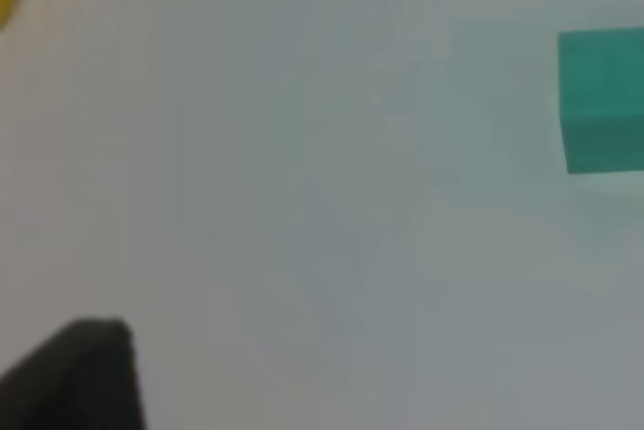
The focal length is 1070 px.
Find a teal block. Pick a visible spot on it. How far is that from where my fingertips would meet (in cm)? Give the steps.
Where the fingertips would meet: at (486, 355), depth ≈ 12.0 cm
Teal block: at (614, 90), depth ≈ 39.3 cm
Forward = object depth - fingertip depth = 39.3 - 12.0 = 27.3 cm
Right of the fingertips ≈ 5.3 cm
Down from the fingertips ≈ -2.9 cm
Straight-line distance = sqrt(forward^2 + right^2 + down^2) = sqrt(27.3^2 + 5.3^2 + (-2.9)^2) = 28.0 cm
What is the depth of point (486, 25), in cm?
47.3
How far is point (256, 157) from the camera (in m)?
0.444
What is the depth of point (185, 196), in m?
0.436
